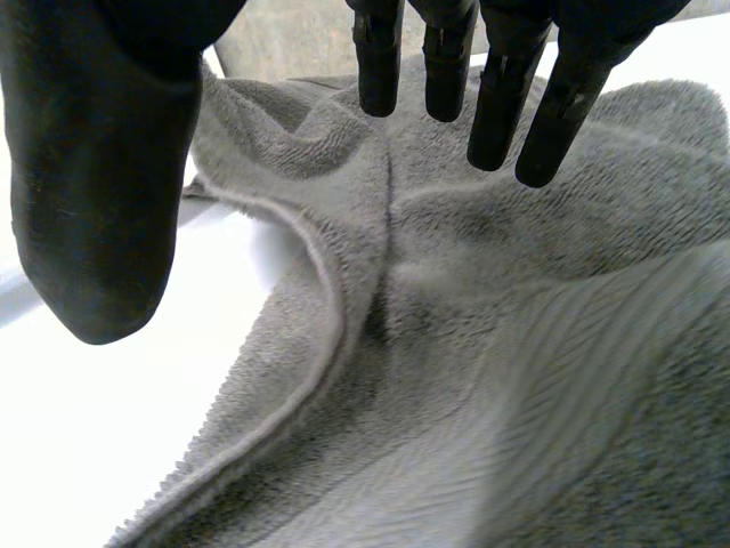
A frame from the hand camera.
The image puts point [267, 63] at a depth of 870 millimetres.
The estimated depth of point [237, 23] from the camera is 849 millimetres.
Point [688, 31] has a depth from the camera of 517 millimetres.
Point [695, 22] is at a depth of 535 millimetres.
